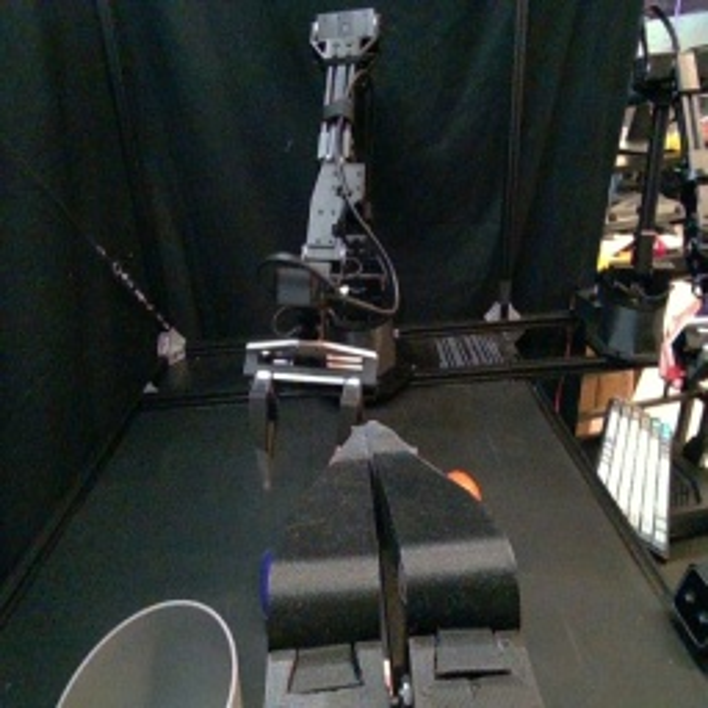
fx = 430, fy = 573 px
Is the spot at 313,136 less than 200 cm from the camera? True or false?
True.
